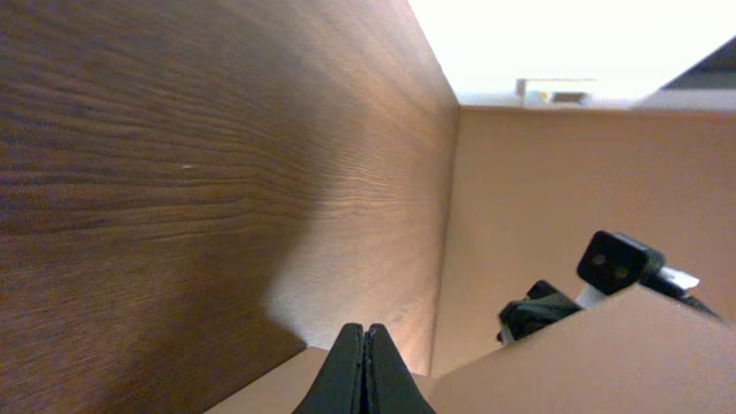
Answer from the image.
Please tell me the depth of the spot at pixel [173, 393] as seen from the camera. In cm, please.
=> 16.7 centimeters
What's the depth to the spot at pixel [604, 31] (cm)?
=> 48.3 centimeters
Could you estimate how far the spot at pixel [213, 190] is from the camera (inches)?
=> 7.0 inches
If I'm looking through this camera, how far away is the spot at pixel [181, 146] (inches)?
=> 6.2 inches
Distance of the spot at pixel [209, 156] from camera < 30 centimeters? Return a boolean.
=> true
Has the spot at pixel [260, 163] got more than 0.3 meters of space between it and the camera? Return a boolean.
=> false
